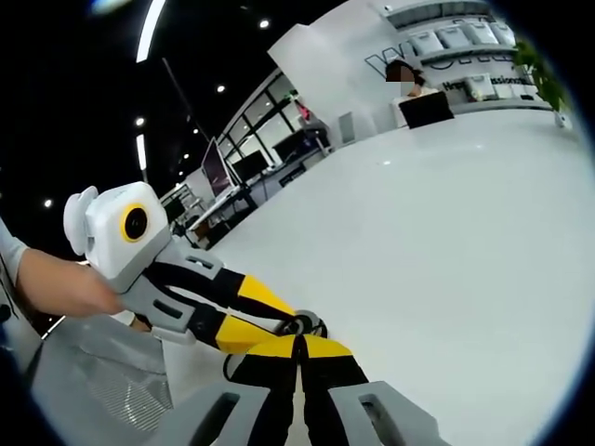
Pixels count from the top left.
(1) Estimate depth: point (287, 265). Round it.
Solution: approx. 10 inches
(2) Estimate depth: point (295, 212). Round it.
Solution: approx. 18 inches
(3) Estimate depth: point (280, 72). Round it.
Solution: approx. 94 inches
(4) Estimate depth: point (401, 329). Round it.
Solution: approx. 4 inches
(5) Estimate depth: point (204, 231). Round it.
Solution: approx. 141 inches
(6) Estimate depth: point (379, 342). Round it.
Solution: approx. 4 inches
